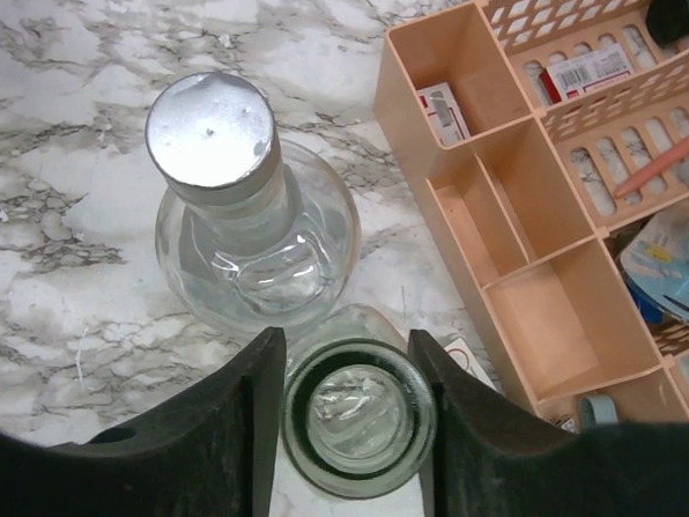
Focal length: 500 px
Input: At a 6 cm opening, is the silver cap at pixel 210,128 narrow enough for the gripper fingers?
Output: Yes
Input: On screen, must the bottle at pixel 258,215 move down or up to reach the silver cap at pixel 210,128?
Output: Up
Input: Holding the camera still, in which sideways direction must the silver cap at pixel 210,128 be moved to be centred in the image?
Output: Right
